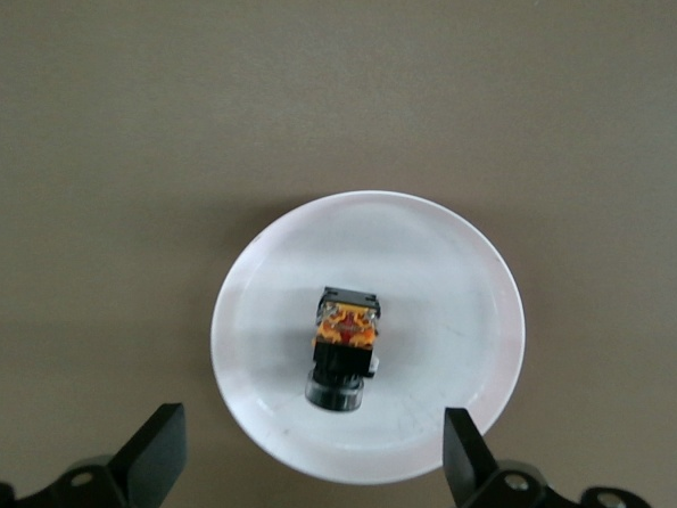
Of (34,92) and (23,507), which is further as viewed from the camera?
(34,92)

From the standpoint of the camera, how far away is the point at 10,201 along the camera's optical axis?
0.26 m

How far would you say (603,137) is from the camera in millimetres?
252

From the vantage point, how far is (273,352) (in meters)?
0.27

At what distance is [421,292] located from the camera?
0.27 m

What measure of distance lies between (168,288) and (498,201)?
0.21 m

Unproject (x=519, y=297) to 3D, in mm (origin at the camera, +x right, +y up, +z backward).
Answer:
(105, -26, -253)

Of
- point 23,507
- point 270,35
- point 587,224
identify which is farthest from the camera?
point 587,224

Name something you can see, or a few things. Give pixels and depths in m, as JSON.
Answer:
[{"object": "switch", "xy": [345, 351], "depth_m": 0.246}, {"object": "plate", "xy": [459, 278], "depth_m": 0.264}]

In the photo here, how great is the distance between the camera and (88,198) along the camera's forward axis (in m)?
0.26

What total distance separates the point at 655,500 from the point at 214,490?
0.31m

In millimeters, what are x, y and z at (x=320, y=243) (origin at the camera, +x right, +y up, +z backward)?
(-10, 6, -259)

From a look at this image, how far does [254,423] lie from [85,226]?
0.16 m

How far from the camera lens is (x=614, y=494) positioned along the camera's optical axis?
0.09 meters

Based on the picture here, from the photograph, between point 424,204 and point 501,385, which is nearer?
point 424,204

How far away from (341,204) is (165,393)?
6.59 inches

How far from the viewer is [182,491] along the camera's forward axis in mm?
300

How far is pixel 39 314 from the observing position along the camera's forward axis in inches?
10.73
